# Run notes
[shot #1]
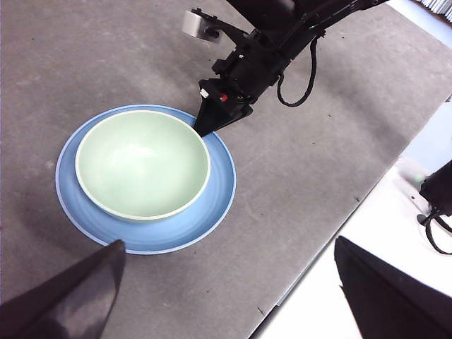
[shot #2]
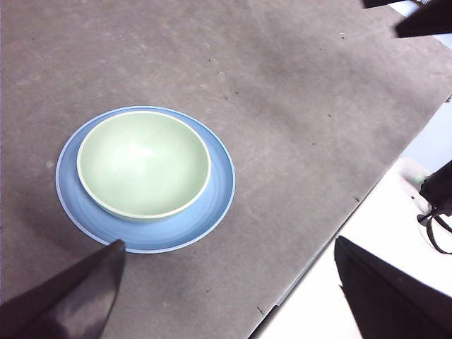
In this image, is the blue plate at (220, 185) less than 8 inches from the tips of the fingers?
no
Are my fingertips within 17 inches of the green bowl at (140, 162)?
yes
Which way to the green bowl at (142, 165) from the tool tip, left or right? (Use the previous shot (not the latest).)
Pretty sure it's left.
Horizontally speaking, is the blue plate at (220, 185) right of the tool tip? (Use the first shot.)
no
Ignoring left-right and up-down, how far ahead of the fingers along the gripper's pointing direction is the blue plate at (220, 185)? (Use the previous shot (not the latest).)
About 10.5 inches.
